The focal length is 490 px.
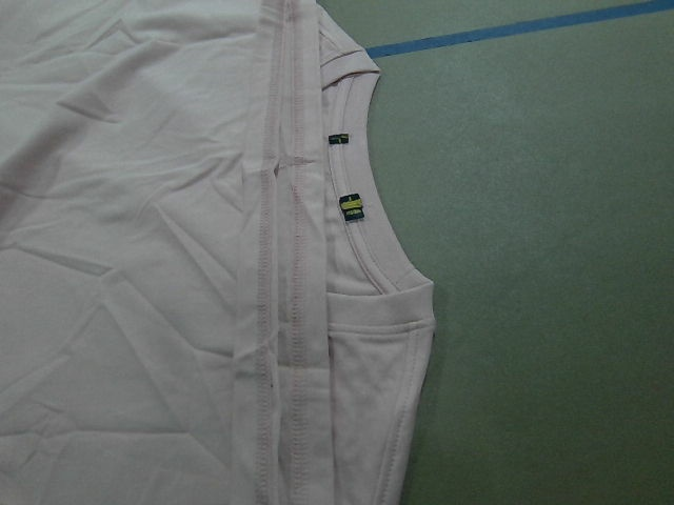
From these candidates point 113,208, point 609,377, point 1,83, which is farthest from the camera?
point 1,83

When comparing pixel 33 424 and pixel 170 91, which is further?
pixel 170 91

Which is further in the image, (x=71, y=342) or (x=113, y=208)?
(x=113, y=208)

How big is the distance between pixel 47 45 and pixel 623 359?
449 mm

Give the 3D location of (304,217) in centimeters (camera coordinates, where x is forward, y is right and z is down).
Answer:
(28.2, -1.9, -2.0)

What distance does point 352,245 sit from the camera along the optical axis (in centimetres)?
27.1

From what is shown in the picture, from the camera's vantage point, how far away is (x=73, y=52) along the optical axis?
37.4 cm

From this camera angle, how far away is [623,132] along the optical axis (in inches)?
10.95

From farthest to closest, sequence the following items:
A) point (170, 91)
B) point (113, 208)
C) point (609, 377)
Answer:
point (170, 91) > point (113, 208) > point (609, 377)

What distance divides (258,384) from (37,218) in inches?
7.36

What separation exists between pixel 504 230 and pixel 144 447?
21.6 centimetres

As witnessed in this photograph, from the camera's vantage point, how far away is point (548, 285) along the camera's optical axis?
0.808 feet

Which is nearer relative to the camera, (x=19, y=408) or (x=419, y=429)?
(x=419, y=429)

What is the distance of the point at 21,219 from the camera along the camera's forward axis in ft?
1.018

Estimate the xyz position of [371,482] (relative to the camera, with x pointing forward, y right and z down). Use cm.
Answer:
(21.9, 1.5, 10.4)

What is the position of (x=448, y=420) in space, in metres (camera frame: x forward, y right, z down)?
(0.226, 0.051, 0.079)

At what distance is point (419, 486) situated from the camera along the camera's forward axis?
0.215 m

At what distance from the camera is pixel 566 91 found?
0.971ft

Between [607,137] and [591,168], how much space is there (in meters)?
0.024

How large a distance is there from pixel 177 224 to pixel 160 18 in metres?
0.189

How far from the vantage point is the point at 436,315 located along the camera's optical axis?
0.813ft

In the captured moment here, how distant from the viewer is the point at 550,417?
0.722 ft

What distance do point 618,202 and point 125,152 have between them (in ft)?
0.987
